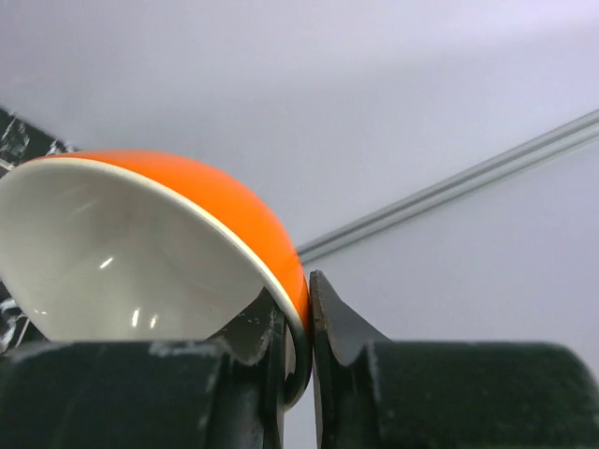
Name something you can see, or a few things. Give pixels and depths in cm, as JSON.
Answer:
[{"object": "orange bowl", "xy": [201, 196], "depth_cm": 9.6}]

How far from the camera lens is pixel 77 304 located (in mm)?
146

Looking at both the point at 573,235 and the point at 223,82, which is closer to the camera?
the point at 223,82

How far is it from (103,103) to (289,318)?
0.396 m

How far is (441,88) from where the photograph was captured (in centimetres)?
44.7

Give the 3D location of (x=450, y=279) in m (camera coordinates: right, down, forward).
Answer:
(0.225, 0.077, 0.557)

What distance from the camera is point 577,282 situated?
1.549 ft

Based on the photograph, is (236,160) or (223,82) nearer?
(223,82)

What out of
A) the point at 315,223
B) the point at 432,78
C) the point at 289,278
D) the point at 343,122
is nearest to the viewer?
the point at 289,278

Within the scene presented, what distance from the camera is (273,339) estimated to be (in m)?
0.081

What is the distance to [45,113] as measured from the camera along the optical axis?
392mm

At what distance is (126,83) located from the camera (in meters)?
0.380

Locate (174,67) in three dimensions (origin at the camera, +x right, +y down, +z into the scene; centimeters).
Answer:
(-13.2, -16.5, 37.4)

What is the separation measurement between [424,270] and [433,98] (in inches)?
10.40

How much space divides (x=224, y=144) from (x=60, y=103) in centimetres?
18.1

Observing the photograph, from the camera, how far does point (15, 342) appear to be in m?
0.303

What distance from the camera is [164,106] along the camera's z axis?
41.0 centimetres

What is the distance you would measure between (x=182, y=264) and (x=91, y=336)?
46 mm
